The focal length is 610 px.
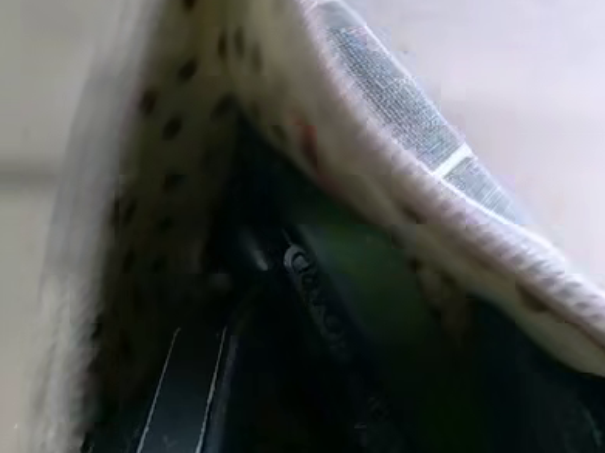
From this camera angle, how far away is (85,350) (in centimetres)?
6.7

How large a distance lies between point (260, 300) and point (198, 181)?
0.020 m

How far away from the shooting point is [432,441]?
92 millimetres

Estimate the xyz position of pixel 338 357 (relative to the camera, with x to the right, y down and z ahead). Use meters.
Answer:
(0.005, 0.020, 0.092)

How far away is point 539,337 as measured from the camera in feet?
0.212

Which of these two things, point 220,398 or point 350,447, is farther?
point 350,447

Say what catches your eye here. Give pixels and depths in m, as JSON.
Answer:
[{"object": "dark green marker", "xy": [355, 309], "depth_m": 0.093}]

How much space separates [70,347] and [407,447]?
0.053m

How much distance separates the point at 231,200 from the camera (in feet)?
0.325

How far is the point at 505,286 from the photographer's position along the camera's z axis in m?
0.063

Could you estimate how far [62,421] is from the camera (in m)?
0.064

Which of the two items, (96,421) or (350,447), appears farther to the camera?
(350,447)

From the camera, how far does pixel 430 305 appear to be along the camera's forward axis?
0.094 metres

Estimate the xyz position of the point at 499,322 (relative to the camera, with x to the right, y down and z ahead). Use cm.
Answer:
(2.4, 1.2, 7.3)

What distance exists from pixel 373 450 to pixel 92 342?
46mm

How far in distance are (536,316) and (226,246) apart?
5.2cm

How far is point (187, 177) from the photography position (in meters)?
0.087
